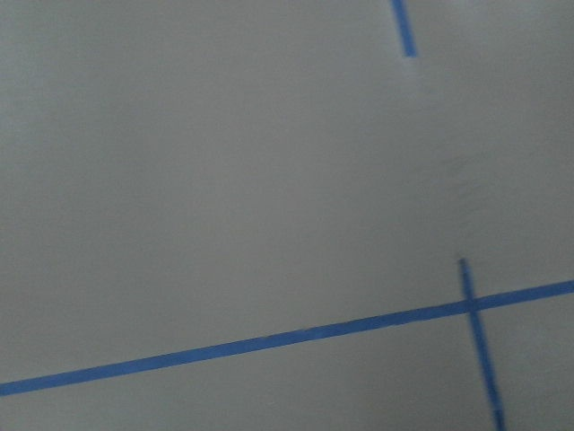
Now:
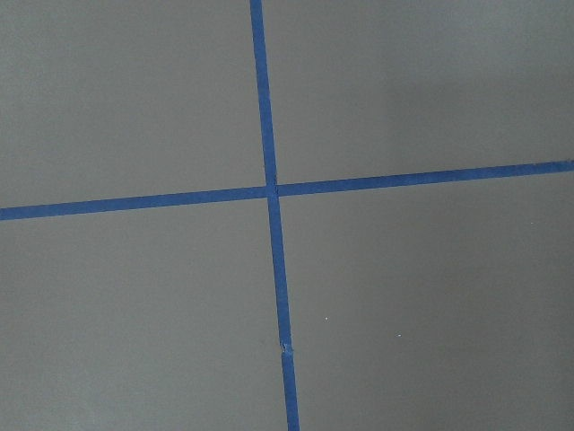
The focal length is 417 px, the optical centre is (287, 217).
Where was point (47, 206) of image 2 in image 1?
out of view
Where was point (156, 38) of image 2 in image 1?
out of view
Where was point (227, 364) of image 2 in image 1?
out of view
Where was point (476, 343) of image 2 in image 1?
out of view
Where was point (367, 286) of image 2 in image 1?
out of view
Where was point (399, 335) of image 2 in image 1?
out of view
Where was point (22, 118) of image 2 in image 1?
out of view
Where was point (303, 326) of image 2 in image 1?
out of view
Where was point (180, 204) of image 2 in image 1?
out of view
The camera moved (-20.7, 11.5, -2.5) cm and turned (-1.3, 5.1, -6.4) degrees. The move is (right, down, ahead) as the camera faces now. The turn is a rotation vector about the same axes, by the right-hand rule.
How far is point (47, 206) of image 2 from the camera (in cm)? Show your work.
Match in image 1: out of view, so can't triangulate
Depth: about 34.6 cm
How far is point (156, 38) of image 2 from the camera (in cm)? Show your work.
Match in image 1: out of view, so can't triangulate
Depth: about 34.9 cm
